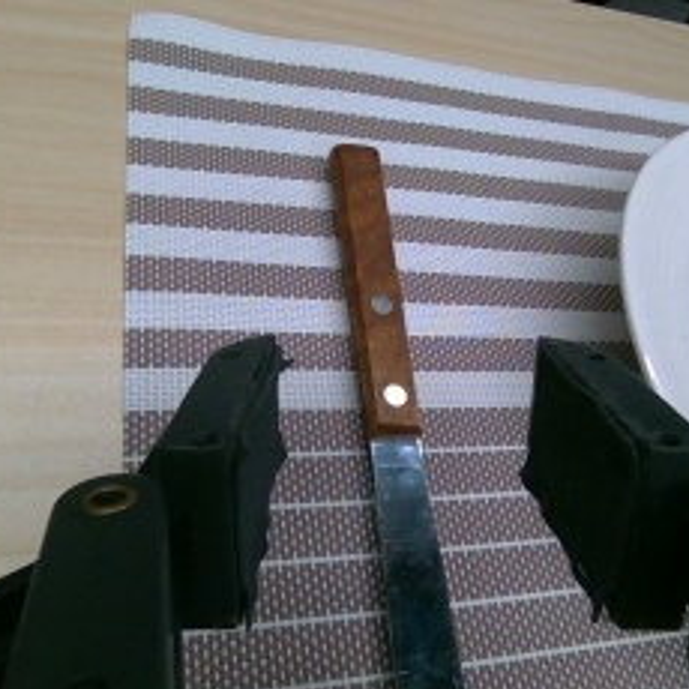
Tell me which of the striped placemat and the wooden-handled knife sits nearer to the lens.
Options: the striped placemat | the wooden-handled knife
the wooden-handled knife

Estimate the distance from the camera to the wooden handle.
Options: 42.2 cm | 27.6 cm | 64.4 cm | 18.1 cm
18.1 cm

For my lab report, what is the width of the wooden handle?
1.4 cm

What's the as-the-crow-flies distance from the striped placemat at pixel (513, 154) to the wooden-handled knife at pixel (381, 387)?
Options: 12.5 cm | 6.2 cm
12.5 cm

